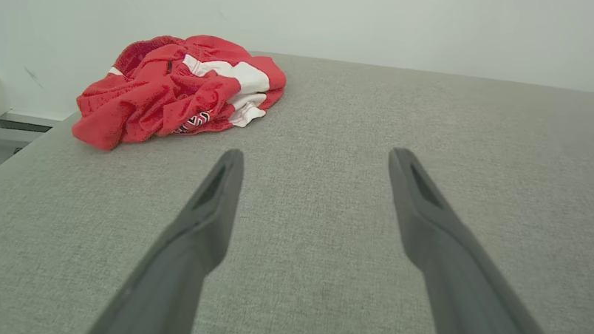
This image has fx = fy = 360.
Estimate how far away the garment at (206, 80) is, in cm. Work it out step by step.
True size ≈ 19.8 cm
Edges: (77, 103), (278, 68)
Size in the image = √((278 − 77)² + (103 − 68)²) = 204 px
Distance = focal length × true size ÷ size in the image = 360 × 19.8 ÷ 204 = 34.9 cm
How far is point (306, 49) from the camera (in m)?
0.685
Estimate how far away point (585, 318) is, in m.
0.203
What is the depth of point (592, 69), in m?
0.631
